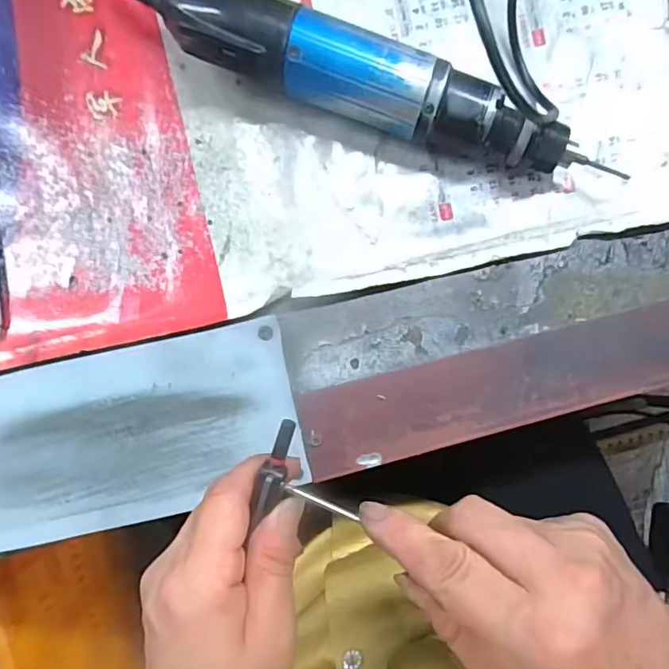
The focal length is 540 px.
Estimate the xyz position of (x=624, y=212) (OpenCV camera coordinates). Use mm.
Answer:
(164, -67, 302)

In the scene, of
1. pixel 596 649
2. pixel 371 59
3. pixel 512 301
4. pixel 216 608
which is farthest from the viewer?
pixel 512 301

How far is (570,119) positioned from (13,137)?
303 millimetres

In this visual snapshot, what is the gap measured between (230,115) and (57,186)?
100mm

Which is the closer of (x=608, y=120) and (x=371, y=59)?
(x=371, y=59)

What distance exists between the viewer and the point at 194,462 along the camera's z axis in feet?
0.963

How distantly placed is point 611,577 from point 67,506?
0.269m

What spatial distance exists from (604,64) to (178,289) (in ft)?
0.884

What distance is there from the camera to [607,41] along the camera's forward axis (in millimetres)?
316

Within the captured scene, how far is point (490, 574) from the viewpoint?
17.5cm

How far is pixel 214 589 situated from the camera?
0.196 meters

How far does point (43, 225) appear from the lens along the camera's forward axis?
1.026 ft

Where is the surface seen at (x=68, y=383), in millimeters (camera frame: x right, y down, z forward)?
(-141, 29, 300)

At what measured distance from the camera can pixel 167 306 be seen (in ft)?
1.003

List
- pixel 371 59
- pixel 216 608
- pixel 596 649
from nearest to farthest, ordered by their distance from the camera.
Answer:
1. pixel 596 649
2. pixel 216 608
3. pixel 371 59

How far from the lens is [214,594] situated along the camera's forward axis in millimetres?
195

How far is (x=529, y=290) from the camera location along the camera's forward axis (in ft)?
1.004

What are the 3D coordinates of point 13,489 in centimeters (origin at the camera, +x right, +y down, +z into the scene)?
(-16.9, 8.5, 29.2)

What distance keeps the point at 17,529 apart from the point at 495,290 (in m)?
0.293

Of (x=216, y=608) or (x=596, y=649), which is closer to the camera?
(x=596, y=649)

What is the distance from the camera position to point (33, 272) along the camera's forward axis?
1.018 feet

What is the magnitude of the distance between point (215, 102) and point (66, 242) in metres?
0.110

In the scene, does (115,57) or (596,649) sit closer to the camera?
(596,649)
